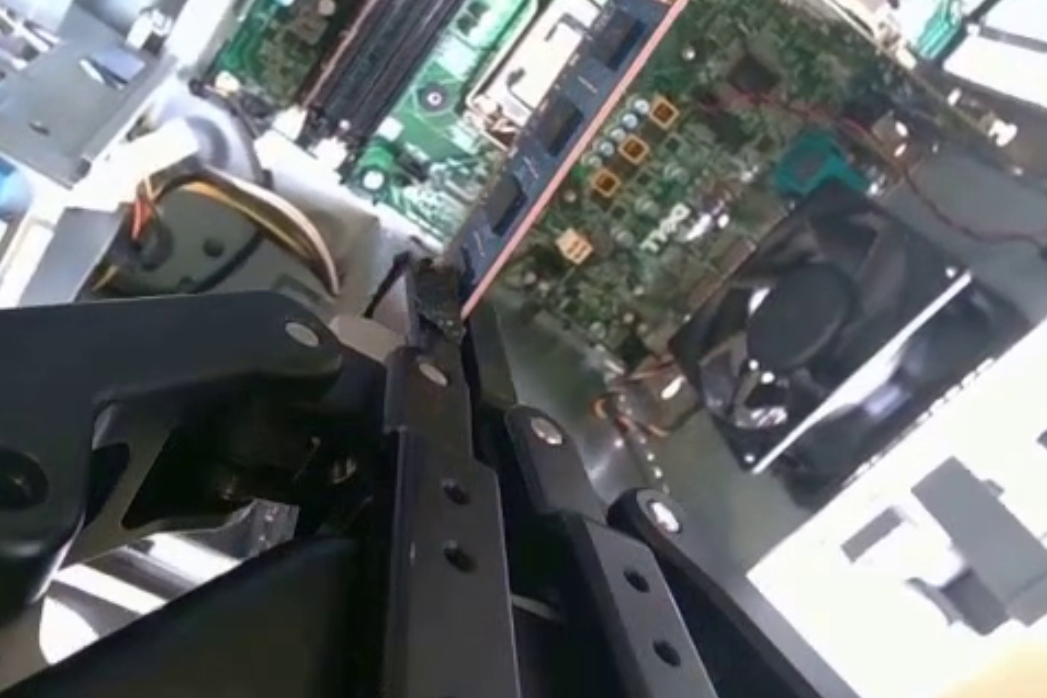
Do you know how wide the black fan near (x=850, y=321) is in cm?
9.1 cm
